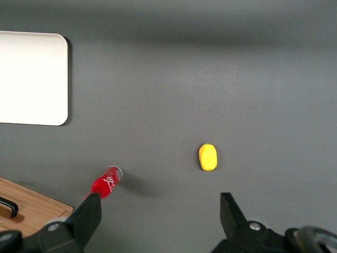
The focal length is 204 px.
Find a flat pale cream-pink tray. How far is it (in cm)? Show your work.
Position in the image: (31, 79)
Edge pixels: (34, 32), (34, 124)
Span in pixels = 124 − 32 = 92 px
Physical span ≈ 26.9 cm
Distance = focal length × physical span / span in pixels = 204 × 26.9 / 92 = 59.6 cm
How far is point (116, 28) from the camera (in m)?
0.581
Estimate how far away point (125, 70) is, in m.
0.594
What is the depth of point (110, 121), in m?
0.611
